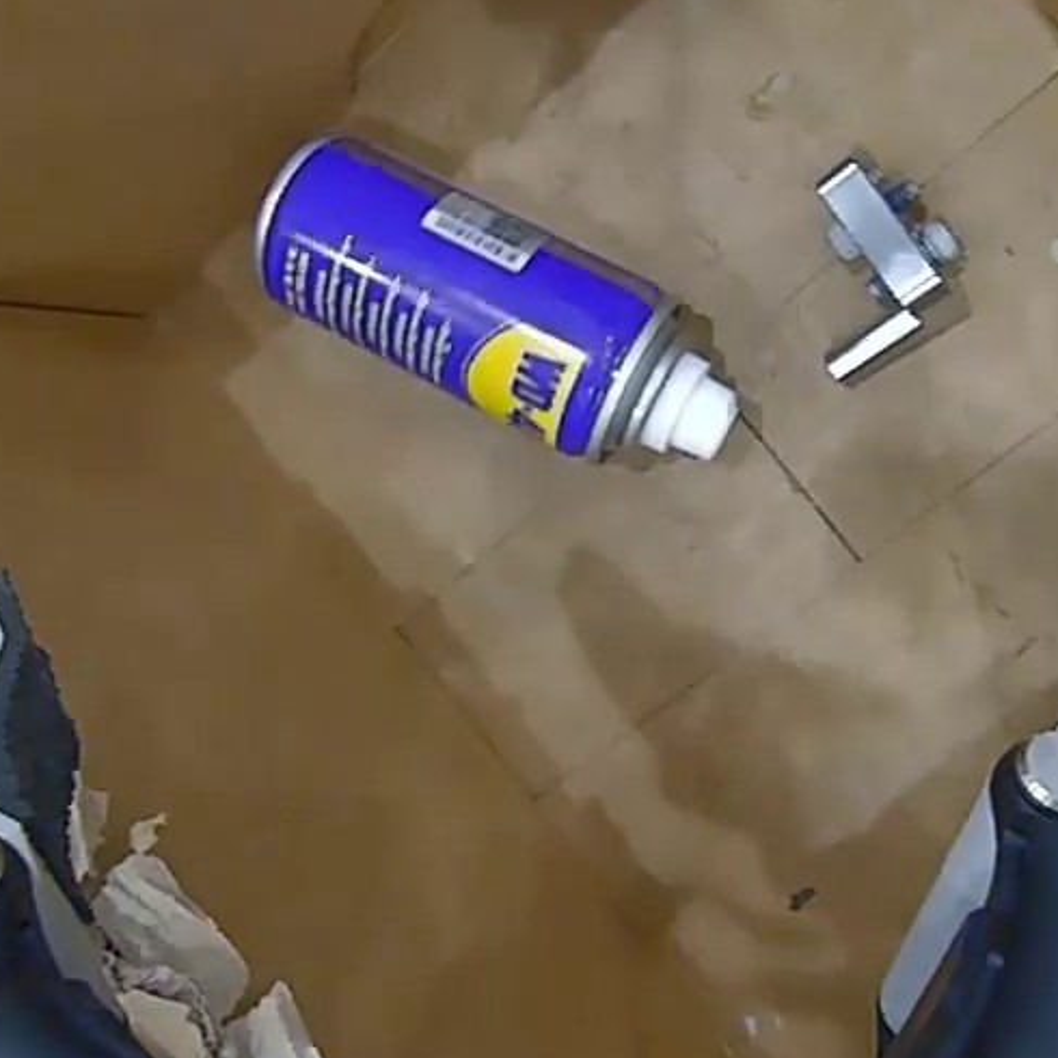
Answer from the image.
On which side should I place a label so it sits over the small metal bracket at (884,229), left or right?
right

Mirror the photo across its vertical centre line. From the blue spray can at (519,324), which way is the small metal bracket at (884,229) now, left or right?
left

